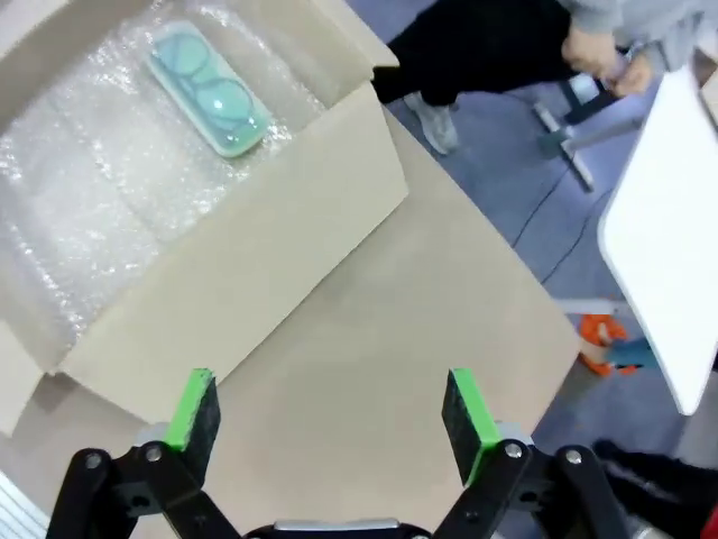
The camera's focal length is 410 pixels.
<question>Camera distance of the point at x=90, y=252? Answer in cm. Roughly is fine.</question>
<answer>About 32 centimeters.</answer>
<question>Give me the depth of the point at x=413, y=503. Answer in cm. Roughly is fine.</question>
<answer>The camera is 43 centimeters from the point at x=413, y=503.</answer>
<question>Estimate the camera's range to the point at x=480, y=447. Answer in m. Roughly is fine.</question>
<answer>About 0.10 meters from the camera.</answer>
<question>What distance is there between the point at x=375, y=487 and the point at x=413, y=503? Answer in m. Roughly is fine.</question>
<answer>I'd say 0.06 meters.</answer>
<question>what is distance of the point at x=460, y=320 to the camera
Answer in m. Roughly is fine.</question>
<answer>0.45 meters from the camera.</answer>
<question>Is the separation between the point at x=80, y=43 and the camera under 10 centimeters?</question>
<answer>No</answer>
